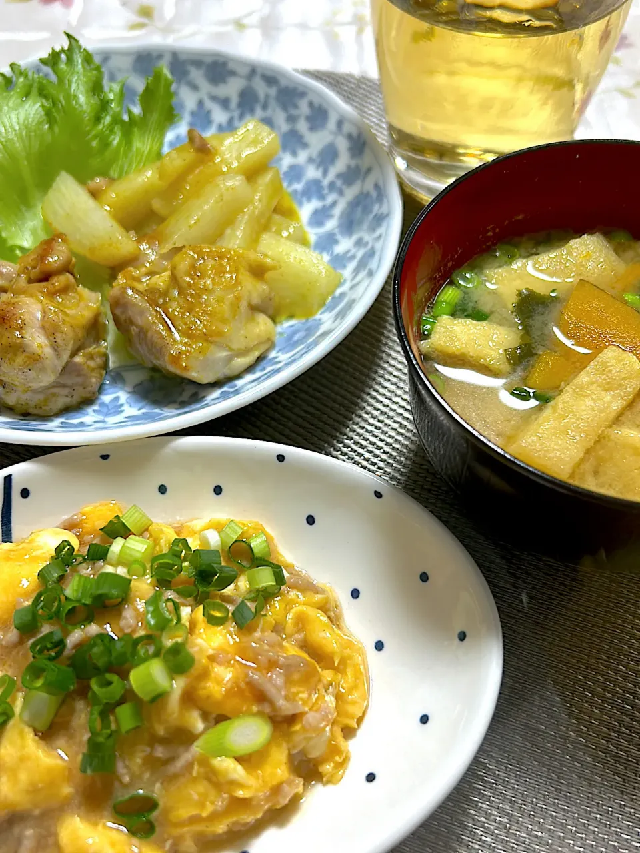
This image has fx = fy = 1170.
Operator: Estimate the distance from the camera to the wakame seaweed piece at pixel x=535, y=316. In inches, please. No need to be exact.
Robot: It's roughly 18 inches from the lens.
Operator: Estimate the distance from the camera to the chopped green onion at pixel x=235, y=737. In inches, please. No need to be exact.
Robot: It's roughly 14 inches from the lens.
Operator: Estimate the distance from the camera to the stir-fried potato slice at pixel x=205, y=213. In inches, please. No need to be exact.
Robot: It's roughly 21 inches from the lens.
